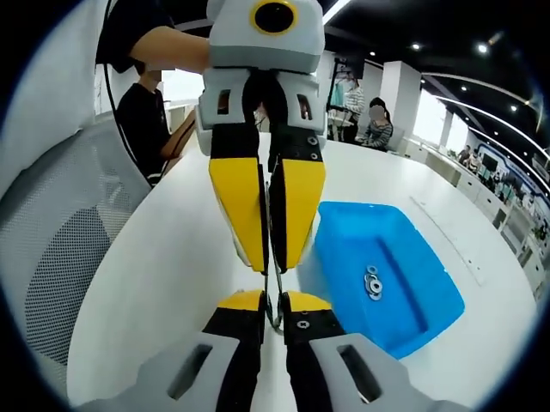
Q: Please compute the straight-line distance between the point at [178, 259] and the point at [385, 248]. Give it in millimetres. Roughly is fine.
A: 253 mm
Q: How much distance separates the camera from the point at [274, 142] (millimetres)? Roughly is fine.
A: 88 mm
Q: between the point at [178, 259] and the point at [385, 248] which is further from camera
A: The point at [385, 248]
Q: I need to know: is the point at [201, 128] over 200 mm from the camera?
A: No
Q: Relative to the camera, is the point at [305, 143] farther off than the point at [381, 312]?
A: No
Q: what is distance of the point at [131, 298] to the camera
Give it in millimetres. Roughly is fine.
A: 116 mm
